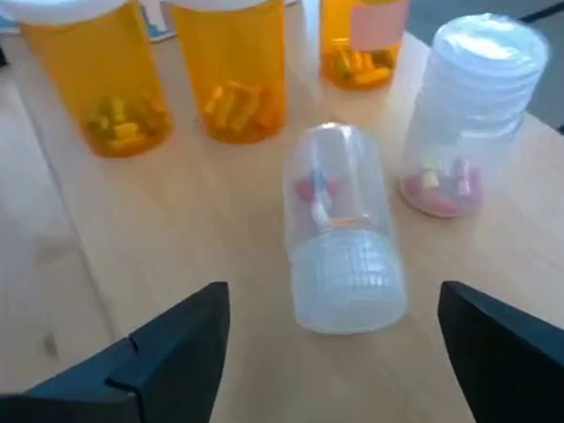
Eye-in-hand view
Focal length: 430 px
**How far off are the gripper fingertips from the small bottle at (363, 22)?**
139mm.

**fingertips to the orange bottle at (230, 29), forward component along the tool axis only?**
66mm.

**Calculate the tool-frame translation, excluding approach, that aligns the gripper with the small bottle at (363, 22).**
15mm right, then 77mm up.

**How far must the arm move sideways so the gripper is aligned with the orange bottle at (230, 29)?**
37mm left.

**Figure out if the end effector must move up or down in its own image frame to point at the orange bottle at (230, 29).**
Up.

